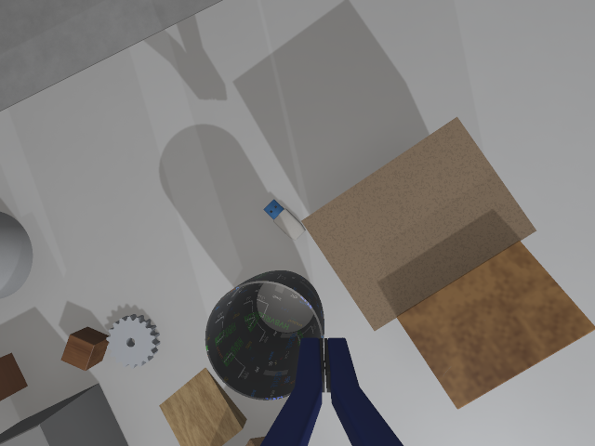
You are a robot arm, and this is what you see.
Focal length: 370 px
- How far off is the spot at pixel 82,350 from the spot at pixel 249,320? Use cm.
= 14.0
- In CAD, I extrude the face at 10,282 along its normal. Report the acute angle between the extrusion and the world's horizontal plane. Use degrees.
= 1
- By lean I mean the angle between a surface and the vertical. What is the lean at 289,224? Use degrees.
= 89
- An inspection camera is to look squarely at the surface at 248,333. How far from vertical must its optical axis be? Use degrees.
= 82
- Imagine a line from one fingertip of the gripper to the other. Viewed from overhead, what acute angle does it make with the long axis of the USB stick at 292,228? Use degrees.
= 45
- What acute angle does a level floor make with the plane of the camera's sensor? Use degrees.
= 6
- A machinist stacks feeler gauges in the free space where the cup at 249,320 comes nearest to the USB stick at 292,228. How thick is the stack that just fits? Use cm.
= 2.5
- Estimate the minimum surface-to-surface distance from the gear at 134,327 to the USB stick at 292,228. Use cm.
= 13.5
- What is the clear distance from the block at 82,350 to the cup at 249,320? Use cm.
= 12.6
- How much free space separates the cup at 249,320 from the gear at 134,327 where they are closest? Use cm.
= 8.5
